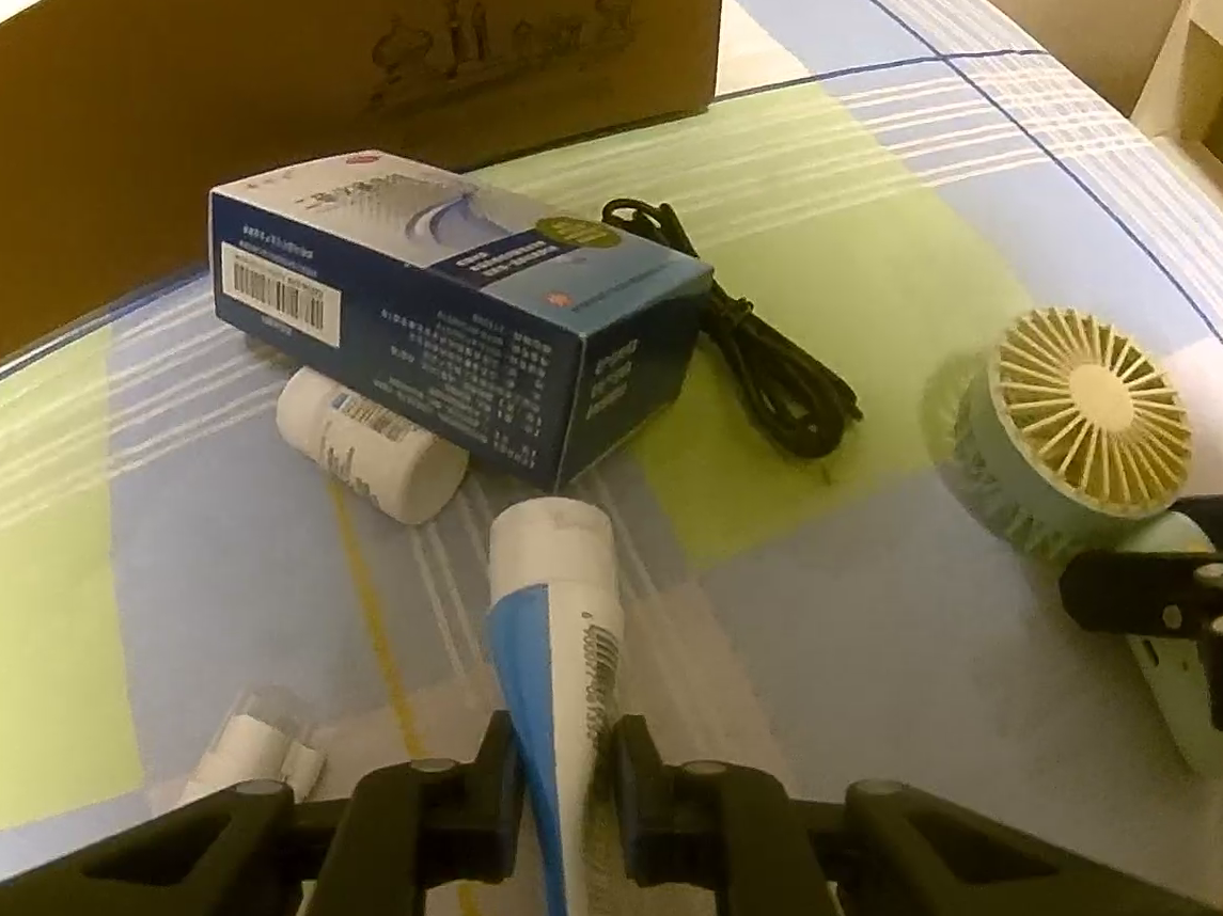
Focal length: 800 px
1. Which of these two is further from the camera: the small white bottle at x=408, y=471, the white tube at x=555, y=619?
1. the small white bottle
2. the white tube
1
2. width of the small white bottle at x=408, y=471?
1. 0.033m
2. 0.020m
2
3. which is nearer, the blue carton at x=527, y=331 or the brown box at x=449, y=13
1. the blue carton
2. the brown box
1
